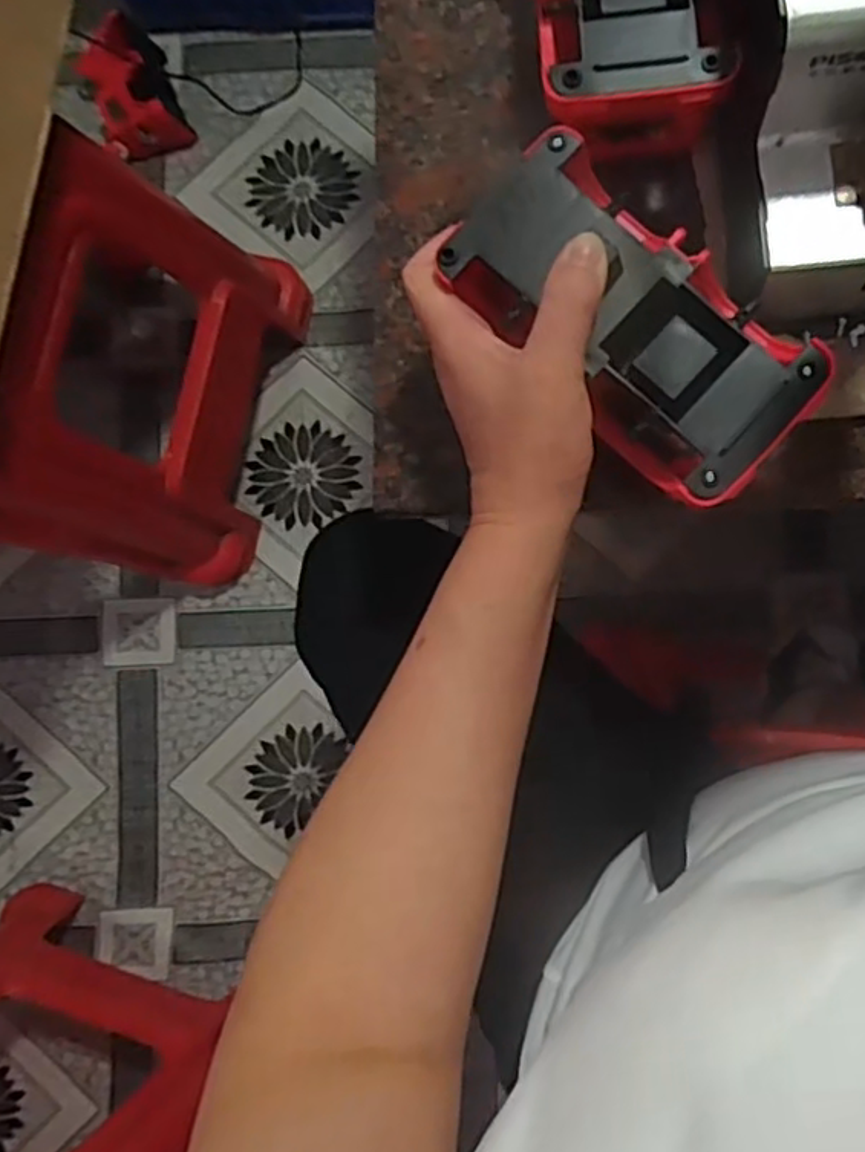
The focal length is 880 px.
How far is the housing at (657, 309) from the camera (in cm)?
35.6
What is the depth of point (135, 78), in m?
1.054
